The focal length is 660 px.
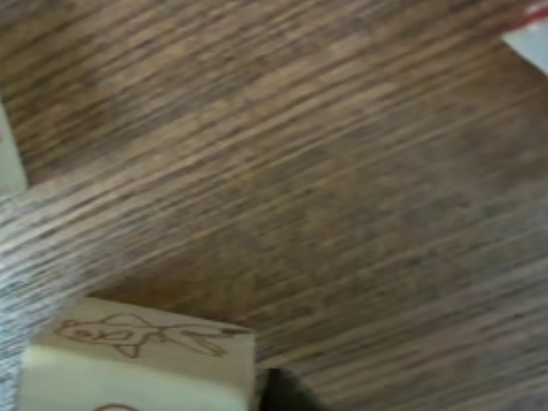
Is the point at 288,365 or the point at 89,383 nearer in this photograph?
the point at 89,383

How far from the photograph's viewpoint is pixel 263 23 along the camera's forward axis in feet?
0.358

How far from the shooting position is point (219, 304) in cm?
11.3

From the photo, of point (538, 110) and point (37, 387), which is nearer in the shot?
point (37, 387)

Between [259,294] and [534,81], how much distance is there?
54 mm

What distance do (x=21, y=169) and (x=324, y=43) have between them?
56 mm

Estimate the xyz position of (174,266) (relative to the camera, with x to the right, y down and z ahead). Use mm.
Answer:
(-17, 10, 112)

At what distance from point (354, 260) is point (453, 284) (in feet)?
0.051

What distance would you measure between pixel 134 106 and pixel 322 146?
0.032 metres

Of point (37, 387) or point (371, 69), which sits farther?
point (371, 69)

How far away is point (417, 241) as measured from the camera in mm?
113

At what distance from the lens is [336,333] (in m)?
0.114

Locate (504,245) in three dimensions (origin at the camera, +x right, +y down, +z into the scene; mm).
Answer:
(35, 6, 114)

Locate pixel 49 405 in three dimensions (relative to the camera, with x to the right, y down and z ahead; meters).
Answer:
(-0.029, 0.026, 0.083)

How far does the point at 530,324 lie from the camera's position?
0.378 feet

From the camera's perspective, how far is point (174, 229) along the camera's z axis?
0.367 ft

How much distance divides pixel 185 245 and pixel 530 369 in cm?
5.7

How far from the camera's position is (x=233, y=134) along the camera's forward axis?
0.111 meters

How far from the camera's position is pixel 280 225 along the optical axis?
11.2 cm

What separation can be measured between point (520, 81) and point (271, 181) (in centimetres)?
4.1

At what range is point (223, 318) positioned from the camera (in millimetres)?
114
